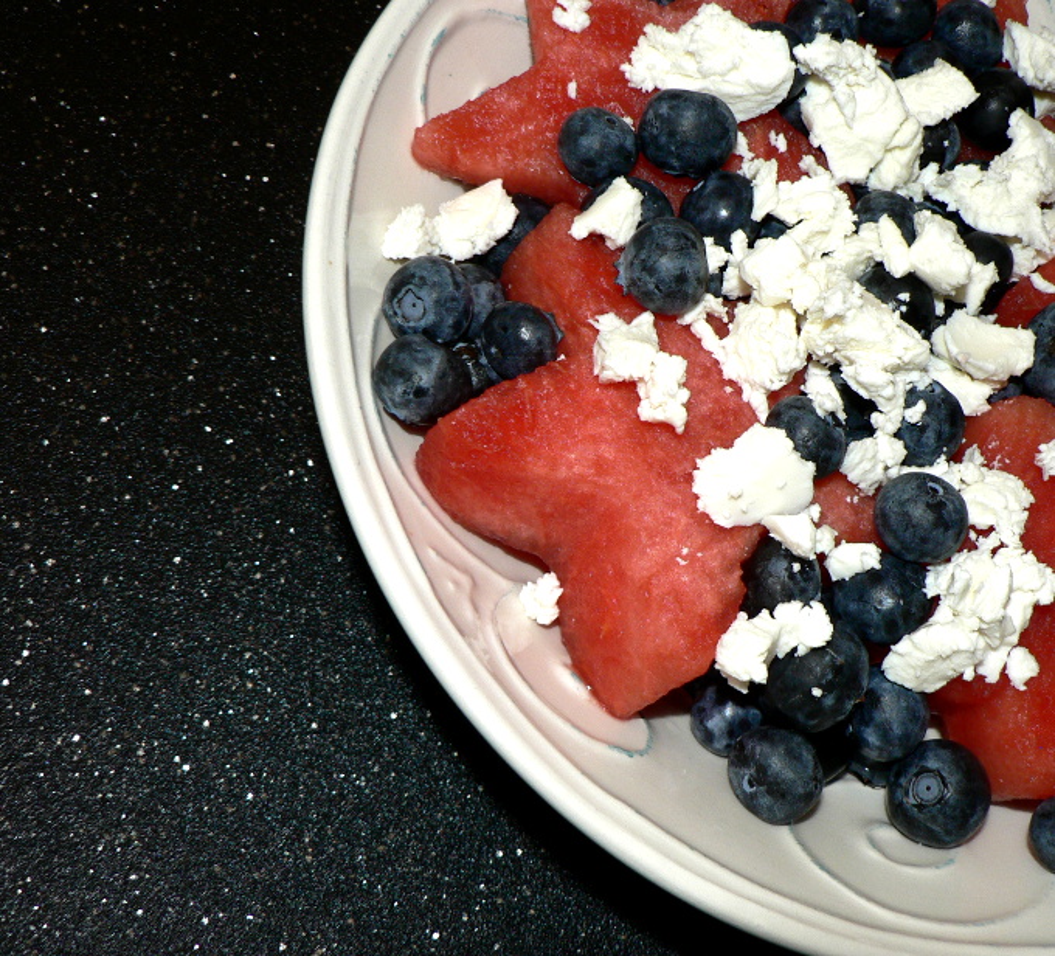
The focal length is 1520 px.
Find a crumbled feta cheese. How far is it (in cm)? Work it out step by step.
Location: (857, 115)
Endpoints: (815, 39), (899, 185)
Size in the image = sqrt((899 - 815)**2 + (185 - 39)**2) = 168 px
Real size ~ 2.6 cm
Distance = focal length * real size / size in the image = 1520 * 2.6 / 168 = 23.5 cm
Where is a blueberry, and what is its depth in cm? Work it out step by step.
Location: (937, 793)
Endpoints: (925, 845), (953, 741)
Size in the image = sqrt((953 - 925)**2 + (845 - 741)**2) = 108 px
Real size ~ 1.6 cm
Distance = focal length * real size / size in the image = 1520 * 1.6 / 108 = 22.5 cm
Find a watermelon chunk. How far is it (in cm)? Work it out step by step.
Location: (599, 486)
Endpoints: (525, 239), (664, 691)
Size in the image = sqrt((664 - 525)**2 + (691 - 239)**2) = 473 px
Real size ~ 6.8 cm
Distance = focal length * real size / size in the image = 1520 * 6.8 / 473 = 21.9 cm
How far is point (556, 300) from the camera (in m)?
0.228
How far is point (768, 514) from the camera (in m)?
0.216
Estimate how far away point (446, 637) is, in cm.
20.5
